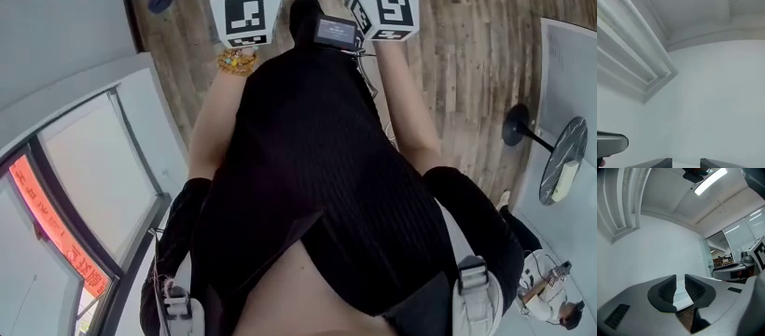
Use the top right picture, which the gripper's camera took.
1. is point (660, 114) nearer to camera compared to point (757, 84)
no
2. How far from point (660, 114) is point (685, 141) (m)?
0.456 metres
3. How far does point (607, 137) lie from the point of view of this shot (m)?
0.107 metres
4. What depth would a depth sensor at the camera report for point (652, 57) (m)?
1.189 metres
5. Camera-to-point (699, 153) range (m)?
0.765 metres
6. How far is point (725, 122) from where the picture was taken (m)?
0.827 metres
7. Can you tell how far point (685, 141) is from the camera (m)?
0.878 metres
